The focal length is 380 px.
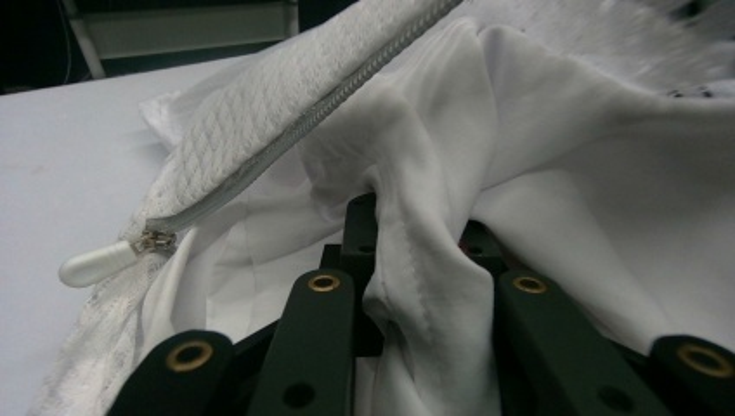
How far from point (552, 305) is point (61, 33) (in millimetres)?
1793

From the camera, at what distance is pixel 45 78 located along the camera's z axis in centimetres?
138.2

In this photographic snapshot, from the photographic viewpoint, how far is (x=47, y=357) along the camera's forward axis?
15.1cm

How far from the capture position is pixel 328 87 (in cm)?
9.1

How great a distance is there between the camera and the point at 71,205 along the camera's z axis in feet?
0.705

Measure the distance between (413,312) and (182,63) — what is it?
1592mm

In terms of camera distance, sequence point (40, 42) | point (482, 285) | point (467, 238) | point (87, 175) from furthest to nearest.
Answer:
point (40, 42), point (87, 175), point (467, 238), point (482, 285)

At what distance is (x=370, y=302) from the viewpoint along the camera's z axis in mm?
80

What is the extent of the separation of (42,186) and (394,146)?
24.0 cm

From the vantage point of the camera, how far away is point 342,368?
0.053m

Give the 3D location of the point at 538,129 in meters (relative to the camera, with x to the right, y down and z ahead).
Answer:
(0.049, -0.022, 0.106)

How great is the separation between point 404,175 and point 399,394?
4.7 centimetres

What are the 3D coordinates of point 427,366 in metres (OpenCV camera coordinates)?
(0.012, 0.031, 0.073)

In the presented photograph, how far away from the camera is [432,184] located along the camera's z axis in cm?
8.6

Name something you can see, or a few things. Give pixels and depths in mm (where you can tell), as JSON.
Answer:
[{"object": "white garment", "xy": [555, 148]}, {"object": "plastic-toothed zipper", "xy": [347, 82], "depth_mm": 91}]

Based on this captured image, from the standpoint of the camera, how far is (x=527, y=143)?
4.18 inches

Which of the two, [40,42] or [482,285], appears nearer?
[482,285]

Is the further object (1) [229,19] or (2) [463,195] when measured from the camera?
(1) [229,19]
